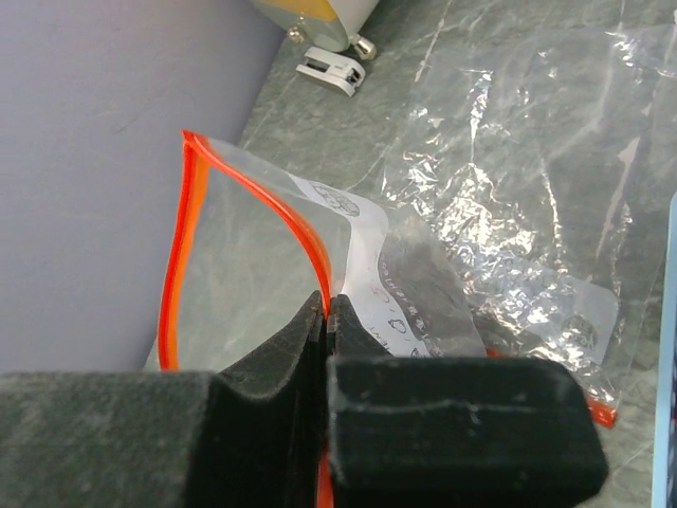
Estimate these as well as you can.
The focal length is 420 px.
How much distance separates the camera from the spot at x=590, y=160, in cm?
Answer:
33
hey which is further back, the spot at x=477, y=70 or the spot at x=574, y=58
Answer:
spot at x=477, y=70
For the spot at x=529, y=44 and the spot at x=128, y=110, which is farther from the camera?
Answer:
spot at x=128, y=110
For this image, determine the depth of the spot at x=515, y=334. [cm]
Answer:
33
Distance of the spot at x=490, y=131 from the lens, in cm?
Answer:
39
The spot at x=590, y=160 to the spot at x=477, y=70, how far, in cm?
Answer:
15
